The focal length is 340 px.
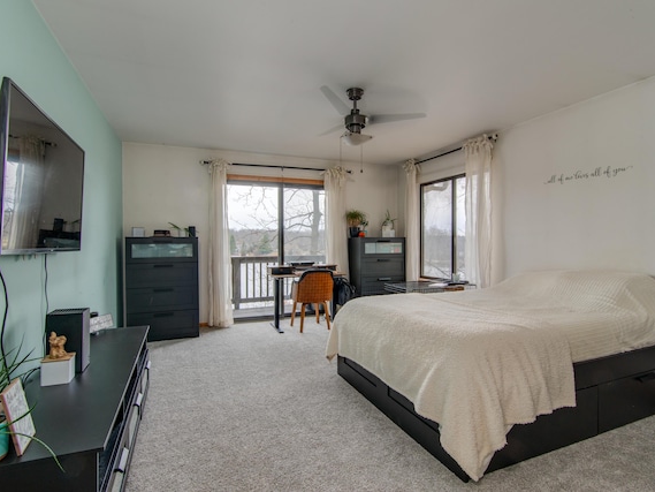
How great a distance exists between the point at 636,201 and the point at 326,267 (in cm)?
348

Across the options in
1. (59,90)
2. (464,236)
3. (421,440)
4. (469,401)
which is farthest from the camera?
(464,236)

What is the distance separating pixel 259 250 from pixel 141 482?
377 centimetres

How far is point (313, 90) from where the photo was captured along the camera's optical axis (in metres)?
2.91

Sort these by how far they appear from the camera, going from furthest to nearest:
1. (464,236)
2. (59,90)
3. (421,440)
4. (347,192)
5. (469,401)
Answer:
(347,192) > (464,236) > (59,90) > (421,440) > (469,401)

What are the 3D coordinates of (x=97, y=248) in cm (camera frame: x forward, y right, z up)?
(330, -215, -2)

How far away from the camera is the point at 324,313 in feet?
18.1

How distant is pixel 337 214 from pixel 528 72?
3274mm

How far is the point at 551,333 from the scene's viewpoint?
1.89 metres

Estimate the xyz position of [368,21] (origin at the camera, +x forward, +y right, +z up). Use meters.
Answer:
(2.00, 0.24, 1.31)

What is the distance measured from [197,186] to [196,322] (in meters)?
1.87

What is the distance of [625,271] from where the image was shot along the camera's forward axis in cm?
273

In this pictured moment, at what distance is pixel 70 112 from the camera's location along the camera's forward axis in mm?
2531

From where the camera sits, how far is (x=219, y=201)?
4.85 meters

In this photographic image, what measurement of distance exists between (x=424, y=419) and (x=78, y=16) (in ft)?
9.90

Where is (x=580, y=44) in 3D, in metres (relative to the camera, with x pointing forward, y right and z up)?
(2.16, 1.63, 1.30)

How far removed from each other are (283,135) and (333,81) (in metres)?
1.58

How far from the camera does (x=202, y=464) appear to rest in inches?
73.1

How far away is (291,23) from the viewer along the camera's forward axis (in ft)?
6.69

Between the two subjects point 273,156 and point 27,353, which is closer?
point 27,353

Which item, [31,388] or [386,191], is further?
[386,191]

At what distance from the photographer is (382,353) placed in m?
2.25

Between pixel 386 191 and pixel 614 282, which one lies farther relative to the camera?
pixel 386 191
